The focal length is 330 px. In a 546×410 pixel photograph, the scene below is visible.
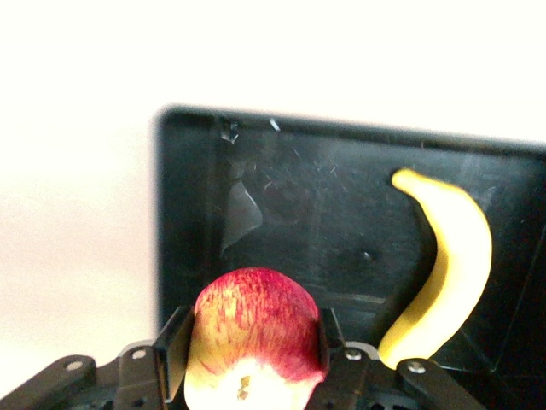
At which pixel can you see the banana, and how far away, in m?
(452, 273), 0.263 m

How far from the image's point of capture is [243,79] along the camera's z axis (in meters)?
0.274

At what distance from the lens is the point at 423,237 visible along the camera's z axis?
29.4 cm

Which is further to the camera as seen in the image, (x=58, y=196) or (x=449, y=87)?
(x=58, y=196)

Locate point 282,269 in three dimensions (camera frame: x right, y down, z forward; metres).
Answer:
(0.007, 0.058, 0.316)

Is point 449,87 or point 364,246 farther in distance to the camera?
point 364,246

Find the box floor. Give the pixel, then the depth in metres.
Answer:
(299,213), 0.299 metres

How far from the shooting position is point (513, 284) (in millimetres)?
299

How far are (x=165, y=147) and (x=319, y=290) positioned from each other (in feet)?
0.639

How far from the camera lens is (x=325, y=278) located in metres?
0.314

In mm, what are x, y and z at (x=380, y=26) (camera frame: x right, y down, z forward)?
(82, -141, 254)

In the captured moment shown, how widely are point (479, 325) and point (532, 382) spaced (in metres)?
0.055

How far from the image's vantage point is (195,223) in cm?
28.1

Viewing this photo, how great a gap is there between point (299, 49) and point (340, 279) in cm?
20.5

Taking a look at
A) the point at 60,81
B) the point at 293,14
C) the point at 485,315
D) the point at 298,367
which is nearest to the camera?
the point at 298,367

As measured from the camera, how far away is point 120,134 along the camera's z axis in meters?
0.296

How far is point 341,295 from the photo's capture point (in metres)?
0.317

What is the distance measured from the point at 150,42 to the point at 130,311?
0.262 meters

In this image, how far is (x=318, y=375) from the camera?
0.439ft
